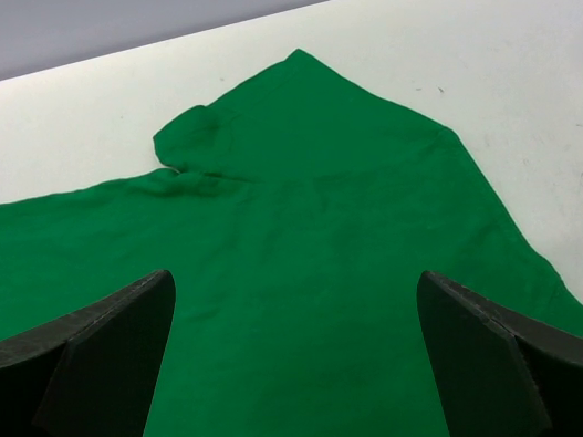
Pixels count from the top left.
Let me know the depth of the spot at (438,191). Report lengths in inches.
Close to 11.5 inches.
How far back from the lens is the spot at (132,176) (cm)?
That's 35.5 centimetres.
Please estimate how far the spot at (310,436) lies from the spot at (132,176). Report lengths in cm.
Estimated: 24.2 centimetres.
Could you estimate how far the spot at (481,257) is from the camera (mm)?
I'd estimate 259 millimetres.
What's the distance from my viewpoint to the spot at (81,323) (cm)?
Its depth is about 9.6 centimetres.
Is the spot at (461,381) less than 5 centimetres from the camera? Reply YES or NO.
NO
